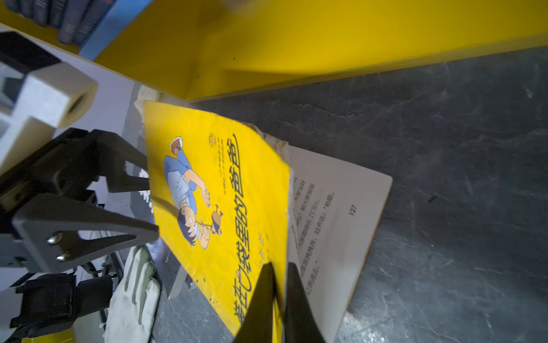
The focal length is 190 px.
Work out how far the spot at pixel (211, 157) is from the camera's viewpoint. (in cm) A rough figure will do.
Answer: 13 cm
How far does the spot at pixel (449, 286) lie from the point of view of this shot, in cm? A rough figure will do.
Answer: 12 cm
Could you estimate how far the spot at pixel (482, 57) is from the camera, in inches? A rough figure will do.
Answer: 5 in
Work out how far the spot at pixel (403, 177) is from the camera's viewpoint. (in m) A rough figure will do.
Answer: 0.14 m
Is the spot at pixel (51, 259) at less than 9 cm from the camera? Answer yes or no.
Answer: No
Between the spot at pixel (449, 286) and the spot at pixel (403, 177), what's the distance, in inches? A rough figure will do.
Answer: 3 in
